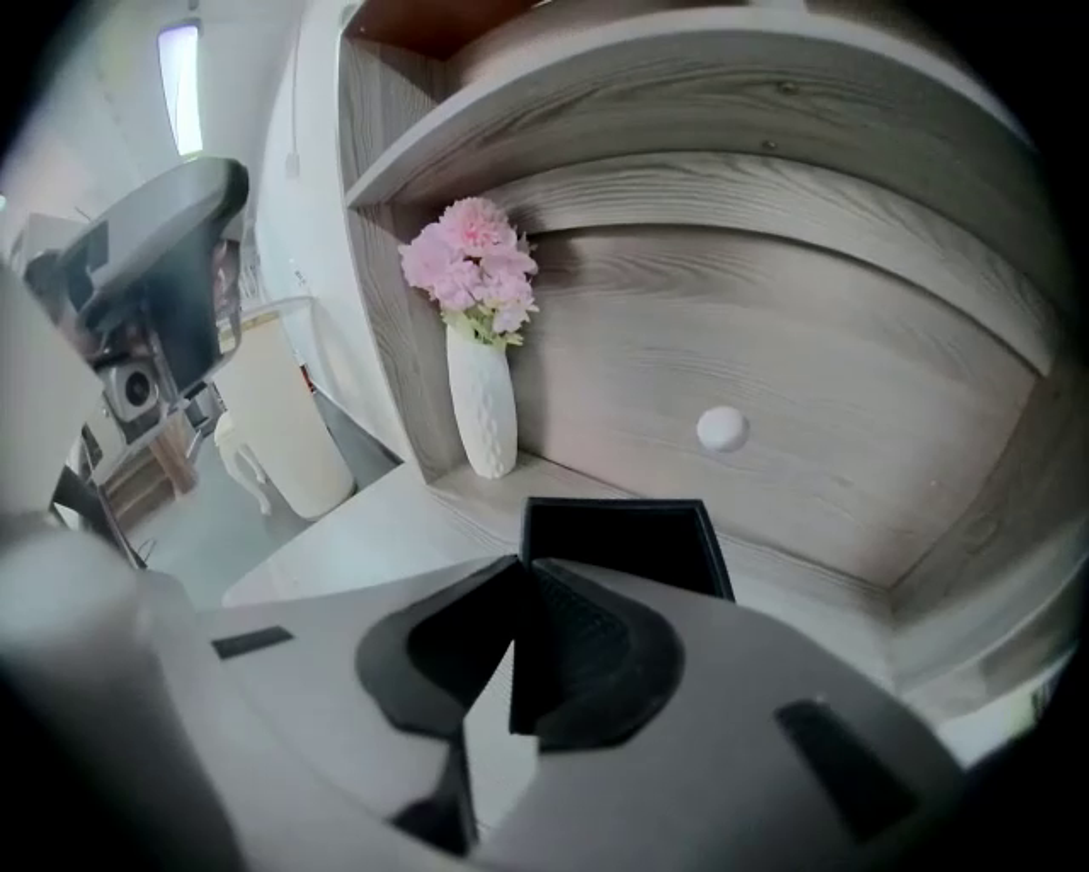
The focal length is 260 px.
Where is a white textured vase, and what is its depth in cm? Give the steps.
Location: (482, 409)
Opposite edges: (453, 401), (512, 392)
Size in the image = √((512 - 453)² + (401 - 392)²) = 60 px
Real size ≈ 6.9 cm
Depth = focal length × real size / size in the image = 260 × 6.9 / 60 = 29.9 cm
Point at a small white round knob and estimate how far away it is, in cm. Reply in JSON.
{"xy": [722, 428], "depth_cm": 21.2}
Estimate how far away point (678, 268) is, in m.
0.17
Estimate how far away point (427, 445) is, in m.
0.32
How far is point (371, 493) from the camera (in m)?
0.34
